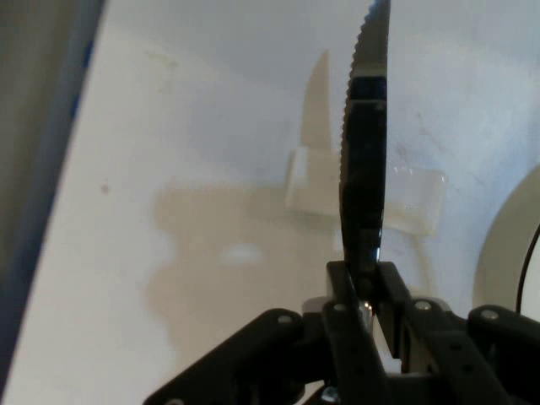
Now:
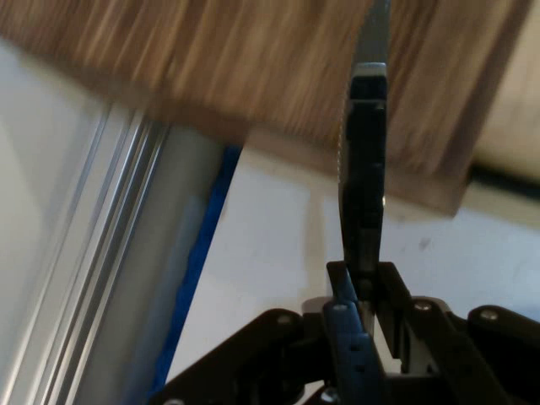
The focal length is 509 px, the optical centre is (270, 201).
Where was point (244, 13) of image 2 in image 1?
out of view
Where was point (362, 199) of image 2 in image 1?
moved
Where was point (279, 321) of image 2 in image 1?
on the gripper
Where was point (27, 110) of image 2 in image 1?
out of view
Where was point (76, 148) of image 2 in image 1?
out of view
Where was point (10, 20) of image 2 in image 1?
out of view
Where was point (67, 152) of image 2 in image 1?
out of view
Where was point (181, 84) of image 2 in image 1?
out of view
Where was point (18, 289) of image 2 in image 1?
out of view
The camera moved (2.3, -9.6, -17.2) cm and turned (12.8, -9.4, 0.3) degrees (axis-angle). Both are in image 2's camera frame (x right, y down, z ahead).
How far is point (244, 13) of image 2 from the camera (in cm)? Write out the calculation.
Same point in image 1: out of view, so can't triangulate
Depth by eye ≈ 33.3 cm
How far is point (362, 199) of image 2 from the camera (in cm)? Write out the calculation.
Same point in image 1: it moved, so can't triangulate
Depth by eye ≈ 16.0 cm
